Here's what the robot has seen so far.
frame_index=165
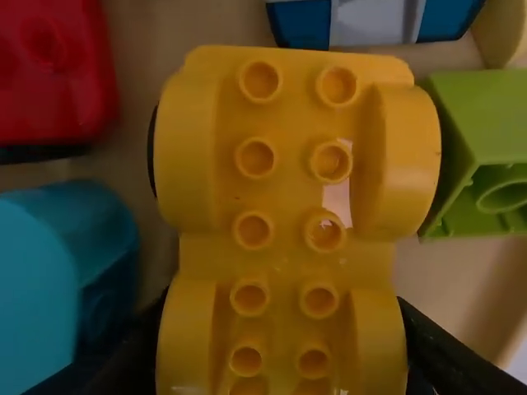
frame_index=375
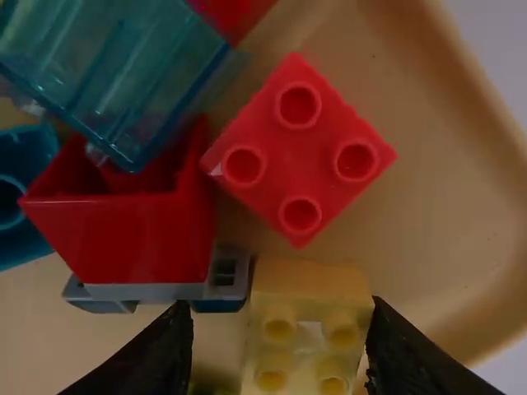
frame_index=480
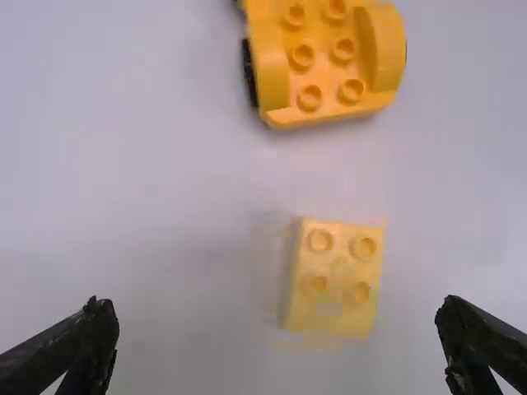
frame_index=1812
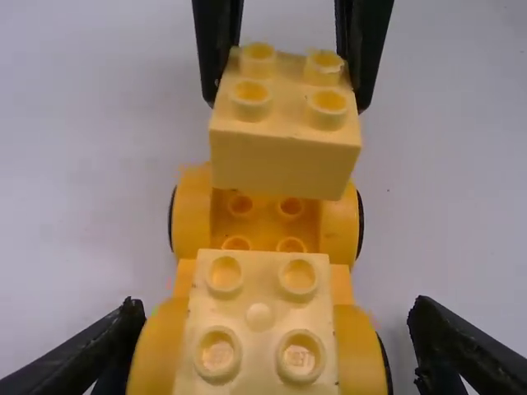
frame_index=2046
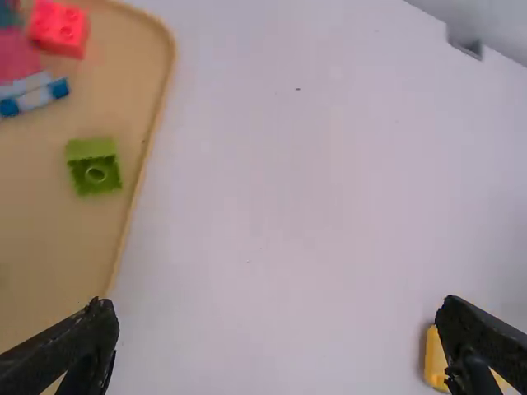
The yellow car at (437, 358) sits 303 mm from the camera.
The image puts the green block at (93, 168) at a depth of 222 mm.
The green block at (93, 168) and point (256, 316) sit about 171 mm from each other.
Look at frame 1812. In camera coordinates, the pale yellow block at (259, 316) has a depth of 70 mm.
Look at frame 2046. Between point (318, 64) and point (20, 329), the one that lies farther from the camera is point (318, 64).
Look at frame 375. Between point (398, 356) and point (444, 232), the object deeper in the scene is point (444, 232).
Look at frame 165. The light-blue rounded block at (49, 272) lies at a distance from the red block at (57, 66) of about 43 mm.
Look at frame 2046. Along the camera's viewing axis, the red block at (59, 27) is 237 mm out.
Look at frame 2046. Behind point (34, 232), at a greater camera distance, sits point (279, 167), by 78 mm.
